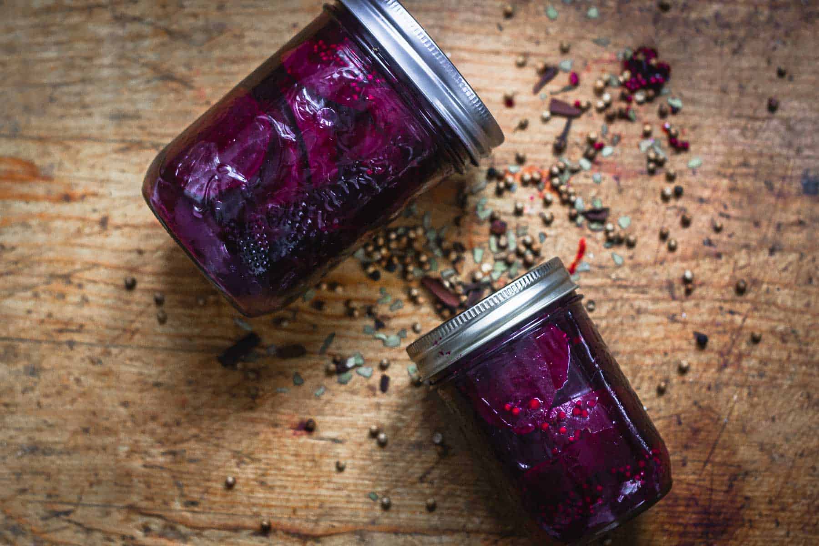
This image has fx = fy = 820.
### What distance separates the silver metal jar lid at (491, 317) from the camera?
0.331 m

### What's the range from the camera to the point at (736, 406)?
0.390 m

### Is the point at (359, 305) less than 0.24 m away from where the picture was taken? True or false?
false

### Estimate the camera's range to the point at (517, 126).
0.395 m

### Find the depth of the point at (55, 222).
0.391 m

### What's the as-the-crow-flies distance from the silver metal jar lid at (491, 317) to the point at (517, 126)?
0.111 m

